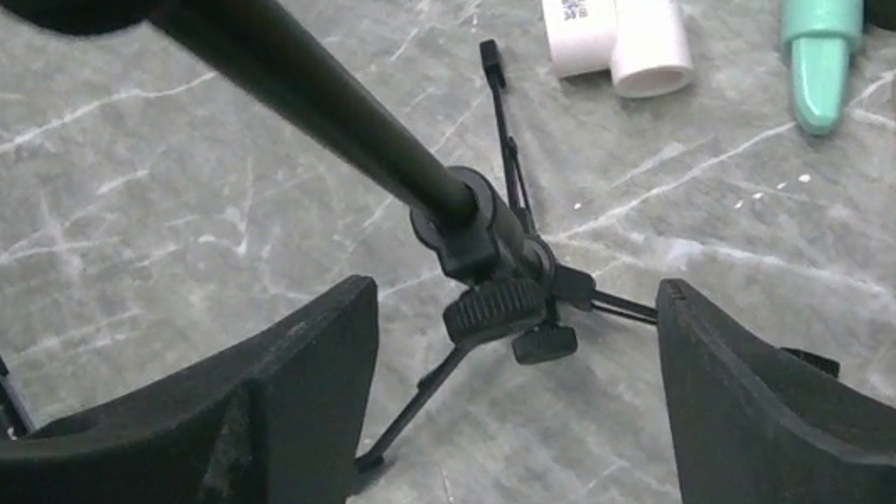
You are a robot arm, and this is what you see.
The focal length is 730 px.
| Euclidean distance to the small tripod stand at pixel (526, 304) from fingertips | 0.5in |
